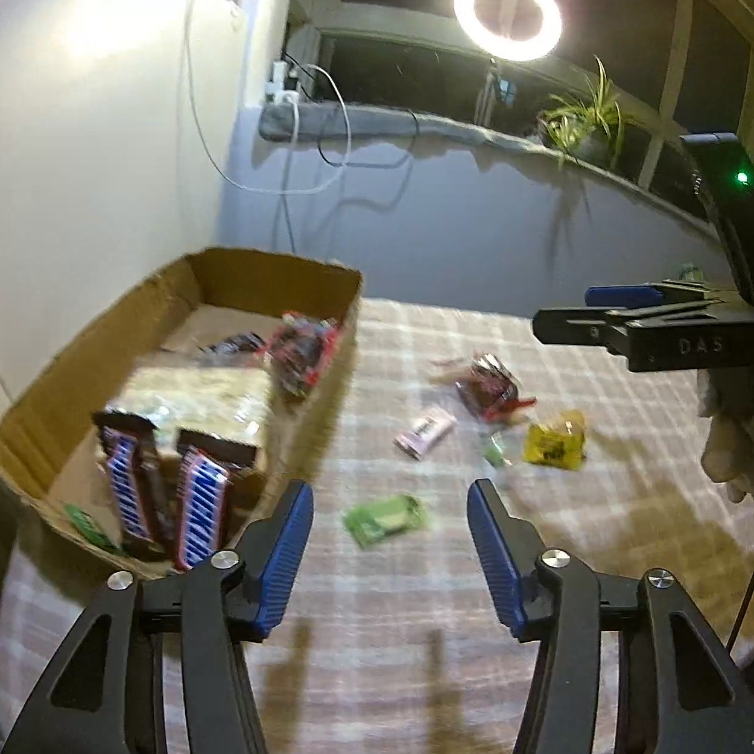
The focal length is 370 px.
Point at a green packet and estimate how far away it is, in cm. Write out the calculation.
Position in the image: (386, 519)
Endpoints: (376, 497), (391, 536)
Size in pixels = √((391 − 376)² + (536 − 497)²) = 42 px
Actual size ≈ 2.4 cm
Depth = focal length × actual size ÷ size in pixels = 370 × 2.4 ÷ 42 = 21.1 cm
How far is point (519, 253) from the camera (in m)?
0.772
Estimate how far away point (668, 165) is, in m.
1.189
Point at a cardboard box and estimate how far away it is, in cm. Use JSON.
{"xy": [276, 274], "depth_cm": 30.2}
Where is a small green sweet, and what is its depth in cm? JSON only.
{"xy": [497, 449], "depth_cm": 24.4}
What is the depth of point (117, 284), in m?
0.285
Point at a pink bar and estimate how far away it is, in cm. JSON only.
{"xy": [425, 430], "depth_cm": 25.5}
